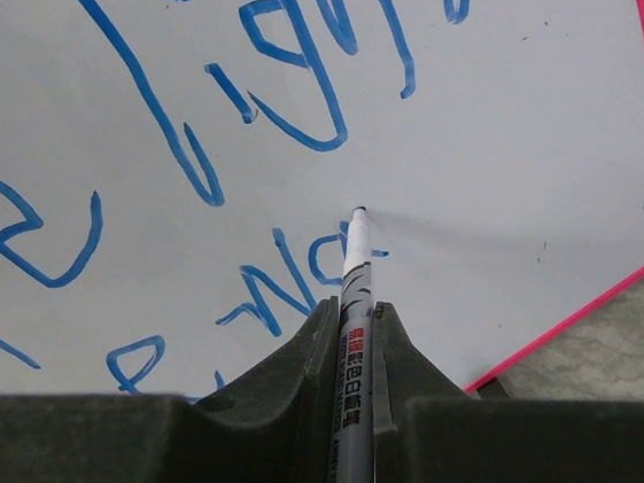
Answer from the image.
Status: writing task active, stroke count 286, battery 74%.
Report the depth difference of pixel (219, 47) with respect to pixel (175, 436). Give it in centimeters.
10.6
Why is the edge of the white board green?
It isn't green; it's pinkish red.
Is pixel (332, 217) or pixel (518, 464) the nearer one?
pixel (518, 464)
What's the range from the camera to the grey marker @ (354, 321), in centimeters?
13.1
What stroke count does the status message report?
286
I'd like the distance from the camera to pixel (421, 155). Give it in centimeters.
17.9
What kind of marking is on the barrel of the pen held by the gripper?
Printed lettering in red and black
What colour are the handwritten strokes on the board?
Blue
